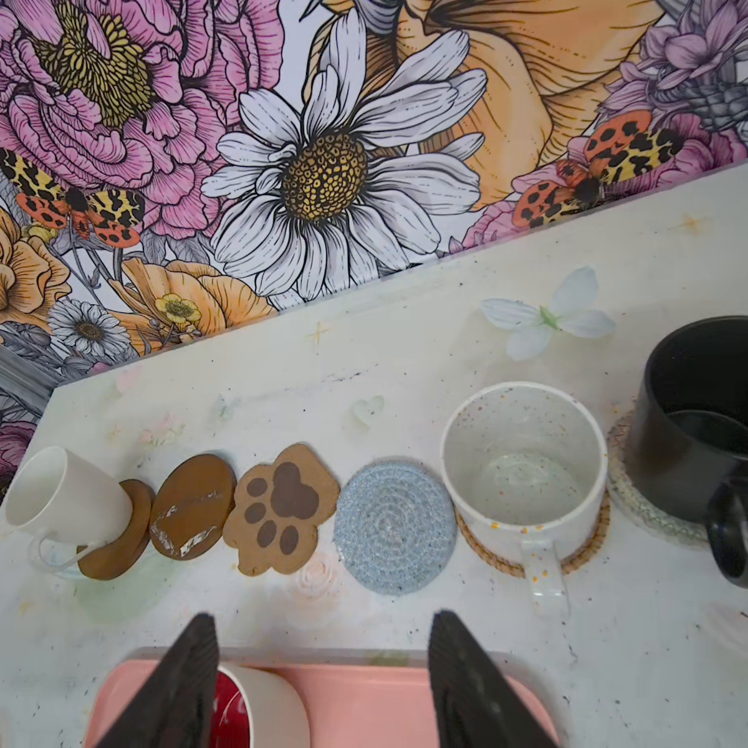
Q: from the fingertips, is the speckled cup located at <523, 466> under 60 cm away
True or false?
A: True
